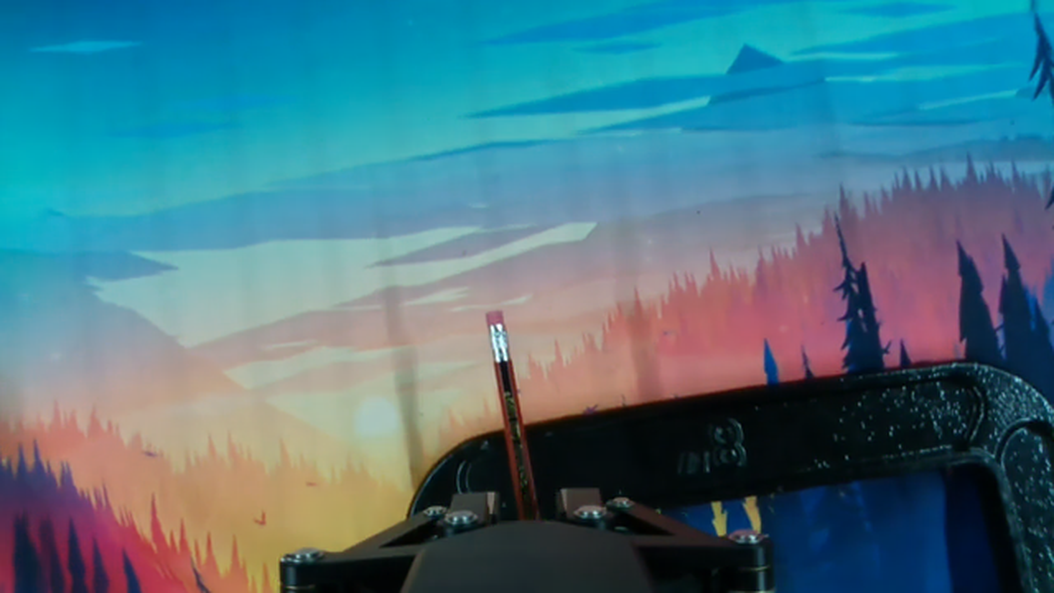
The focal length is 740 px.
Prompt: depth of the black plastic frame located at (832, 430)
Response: roughly 328 millimetres

